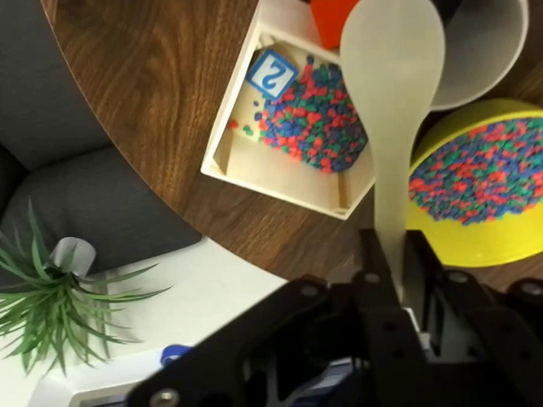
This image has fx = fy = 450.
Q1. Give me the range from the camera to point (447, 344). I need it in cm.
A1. Approximately 11.5 cm.

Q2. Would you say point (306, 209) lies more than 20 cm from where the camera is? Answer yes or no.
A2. yes

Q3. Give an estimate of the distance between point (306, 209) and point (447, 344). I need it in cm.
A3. My estimate is 36.3 cm.

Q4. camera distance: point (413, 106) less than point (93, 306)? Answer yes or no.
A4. yes

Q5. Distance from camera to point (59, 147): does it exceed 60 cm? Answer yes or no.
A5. yes

